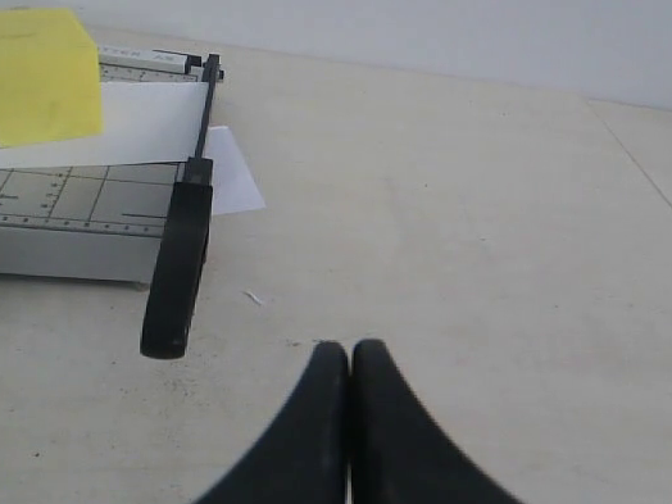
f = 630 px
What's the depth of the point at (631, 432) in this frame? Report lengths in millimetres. 347 mm.
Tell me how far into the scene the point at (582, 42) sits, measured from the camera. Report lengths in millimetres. Depth: 666 mm.
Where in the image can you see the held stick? I can't find the held stick in this picture.
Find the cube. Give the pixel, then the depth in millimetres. (33, 76), 371 mm
